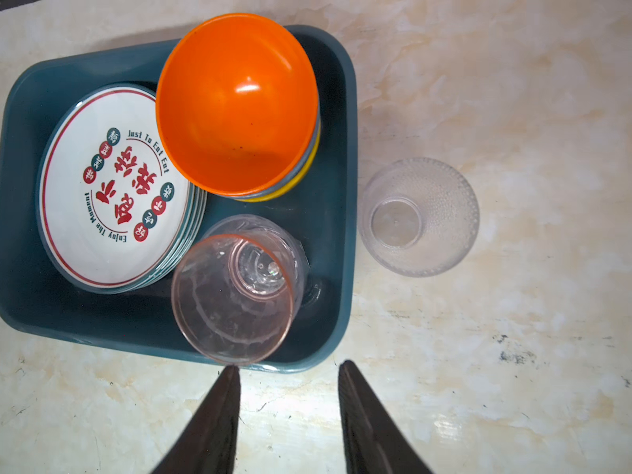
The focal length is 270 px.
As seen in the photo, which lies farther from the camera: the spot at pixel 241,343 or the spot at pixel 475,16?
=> The spot at pixel 475,16.
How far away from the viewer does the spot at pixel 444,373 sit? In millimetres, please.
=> 252 mm.
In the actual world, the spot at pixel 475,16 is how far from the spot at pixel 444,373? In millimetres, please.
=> 302 mm.
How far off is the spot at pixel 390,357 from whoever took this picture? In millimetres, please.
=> 257 mm.
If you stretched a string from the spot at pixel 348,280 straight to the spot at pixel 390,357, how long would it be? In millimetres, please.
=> 109 mm.
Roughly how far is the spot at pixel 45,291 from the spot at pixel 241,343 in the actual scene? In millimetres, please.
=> 265 mm.
